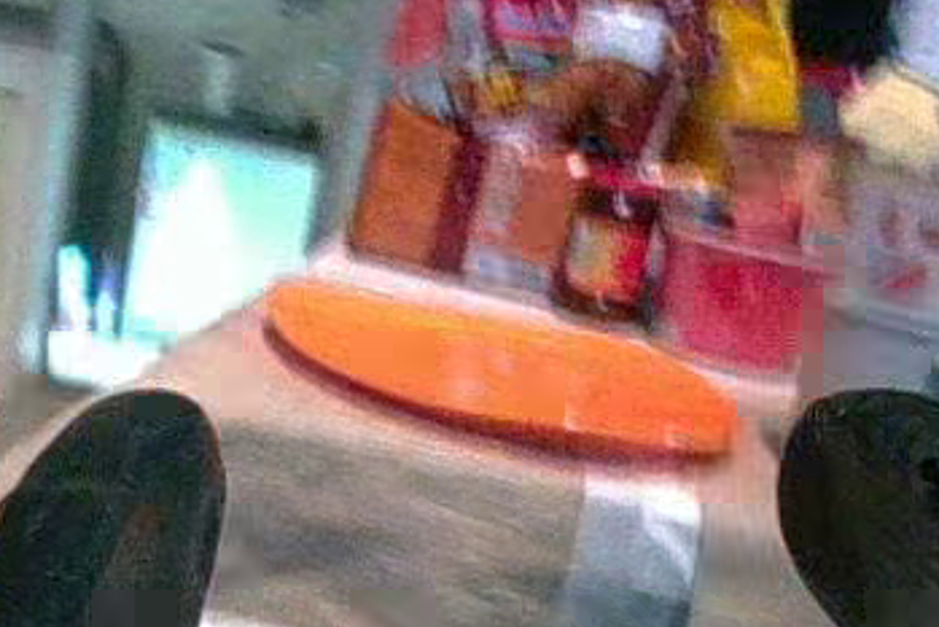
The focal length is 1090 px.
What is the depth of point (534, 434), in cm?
40.9
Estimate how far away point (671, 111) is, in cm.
78.2
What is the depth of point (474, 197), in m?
0.796
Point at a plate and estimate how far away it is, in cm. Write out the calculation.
Location: (504, 372)
Opposite edges: (262, 312), (739, 431)
Size in the image = √((739 − 262)² + (431 − 312)²) = 492 px
True size ≈ 21.6 cm
Depth = focal length × true size ÷ size in the image = 1090 × 21.6 ÷ 492 = 47.9 cm
